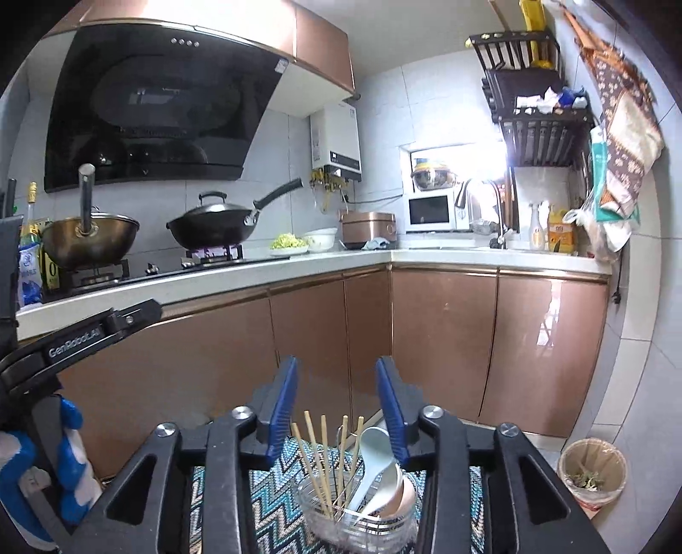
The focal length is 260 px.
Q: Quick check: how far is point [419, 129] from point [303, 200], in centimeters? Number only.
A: 87.6
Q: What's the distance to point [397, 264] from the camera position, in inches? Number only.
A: 41.2
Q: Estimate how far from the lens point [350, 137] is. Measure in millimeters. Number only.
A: 1437
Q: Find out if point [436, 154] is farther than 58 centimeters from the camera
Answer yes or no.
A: Yes
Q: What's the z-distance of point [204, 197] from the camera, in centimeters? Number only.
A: 75.0
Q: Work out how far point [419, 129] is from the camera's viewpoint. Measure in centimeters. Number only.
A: 134.5
